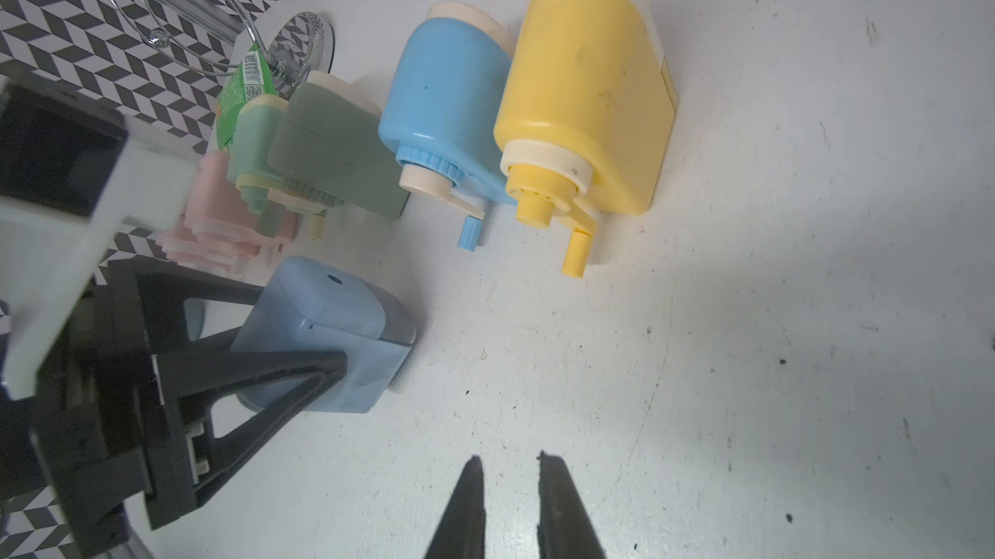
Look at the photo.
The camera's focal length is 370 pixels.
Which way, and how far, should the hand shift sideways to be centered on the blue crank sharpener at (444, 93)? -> I'd say 0.8 in left.
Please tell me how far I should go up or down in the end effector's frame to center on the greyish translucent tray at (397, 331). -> Shift 2.1 in down.
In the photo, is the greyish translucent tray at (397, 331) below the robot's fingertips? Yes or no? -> No.
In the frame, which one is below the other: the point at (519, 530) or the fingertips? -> The point at (519, 530) appears below the fingertips in the frame.
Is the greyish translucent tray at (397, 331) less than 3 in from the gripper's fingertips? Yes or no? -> no
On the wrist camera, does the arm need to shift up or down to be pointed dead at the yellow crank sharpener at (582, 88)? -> It's up.
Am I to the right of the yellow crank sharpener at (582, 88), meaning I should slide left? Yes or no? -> no
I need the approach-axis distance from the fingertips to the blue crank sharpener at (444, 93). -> Roughly 4.5 in.
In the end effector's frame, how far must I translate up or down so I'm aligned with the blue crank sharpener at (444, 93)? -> The gripper should go 2.9 in up.
